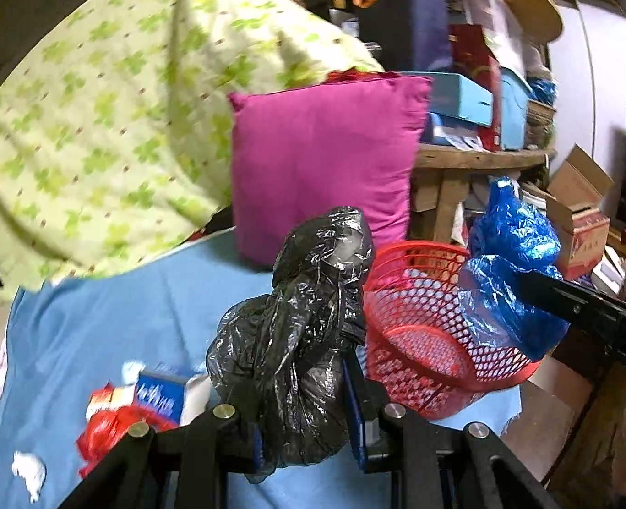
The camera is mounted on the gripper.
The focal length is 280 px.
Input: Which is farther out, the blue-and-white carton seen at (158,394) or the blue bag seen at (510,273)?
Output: The blue-and-white carton is more distant.
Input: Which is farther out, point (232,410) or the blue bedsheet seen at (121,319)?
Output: The blue bedsheet seen at (121,319) is more distant.
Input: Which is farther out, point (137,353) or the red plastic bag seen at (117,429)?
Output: Point (137,353) is more distant.
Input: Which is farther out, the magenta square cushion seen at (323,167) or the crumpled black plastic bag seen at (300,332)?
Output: The magenta square cushion is more distant.
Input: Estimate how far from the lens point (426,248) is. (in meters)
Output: I'd say 0.372 m.
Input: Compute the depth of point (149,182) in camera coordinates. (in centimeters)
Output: Roughly 82.5 cm from the viewpoint.
